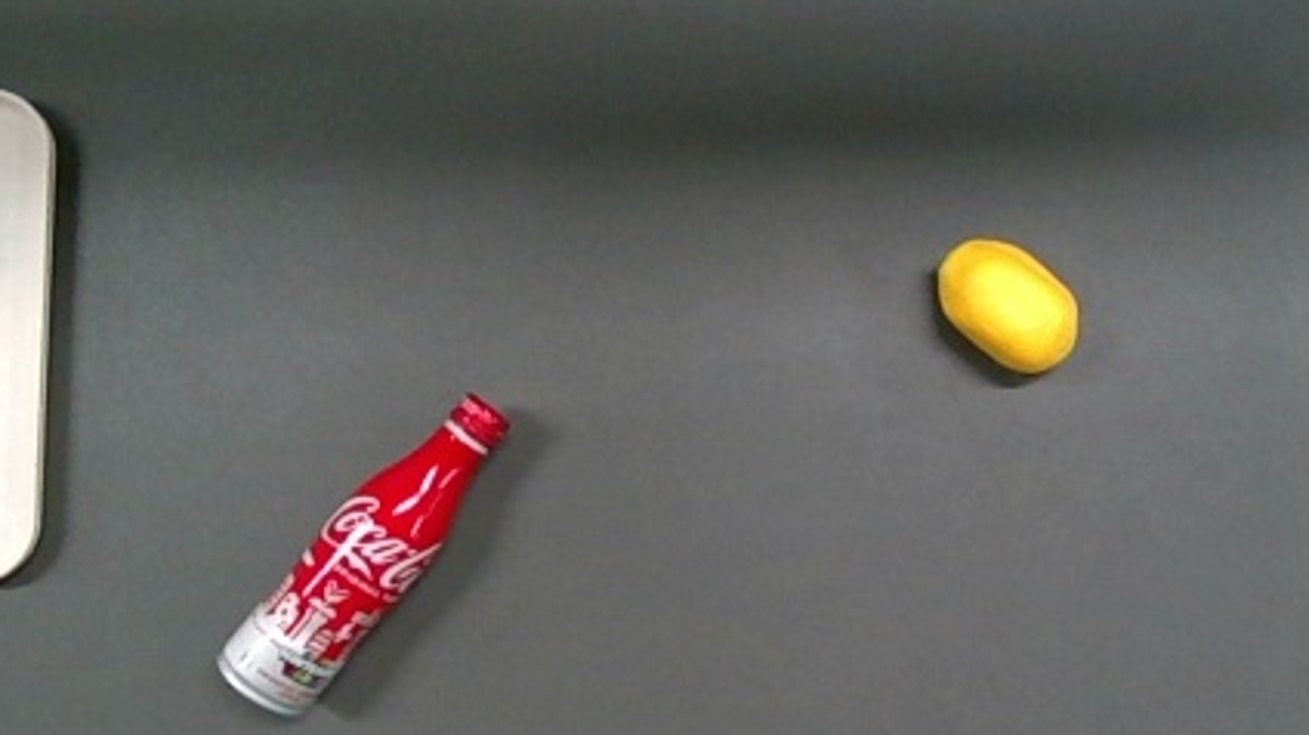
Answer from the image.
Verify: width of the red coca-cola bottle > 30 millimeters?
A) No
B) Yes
B
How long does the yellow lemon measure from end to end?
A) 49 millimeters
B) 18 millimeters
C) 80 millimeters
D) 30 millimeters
C
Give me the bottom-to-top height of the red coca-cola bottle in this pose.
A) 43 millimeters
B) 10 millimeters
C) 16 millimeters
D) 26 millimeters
A
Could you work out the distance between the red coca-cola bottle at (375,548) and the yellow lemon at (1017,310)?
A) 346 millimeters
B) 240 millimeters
A
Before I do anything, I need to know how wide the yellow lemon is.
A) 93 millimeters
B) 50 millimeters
B
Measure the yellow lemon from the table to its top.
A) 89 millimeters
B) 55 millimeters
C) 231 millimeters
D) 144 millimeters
B
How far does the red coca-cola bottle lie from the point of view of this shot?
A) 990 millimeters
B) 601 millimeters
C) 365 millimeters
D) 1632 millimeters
B
